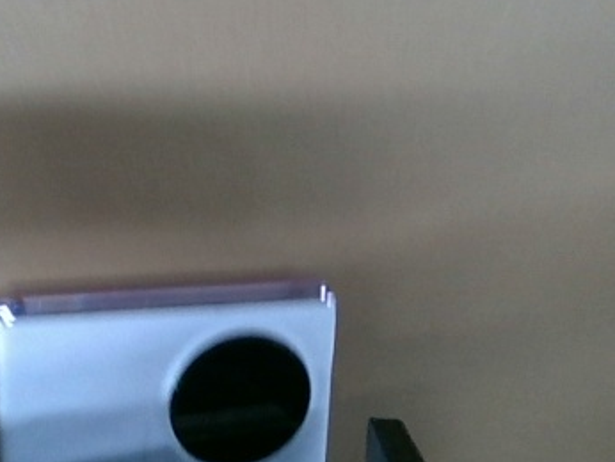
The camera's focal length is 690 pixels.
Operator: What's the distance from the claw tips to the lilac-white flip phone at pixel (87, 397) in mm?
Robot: 28 mm.
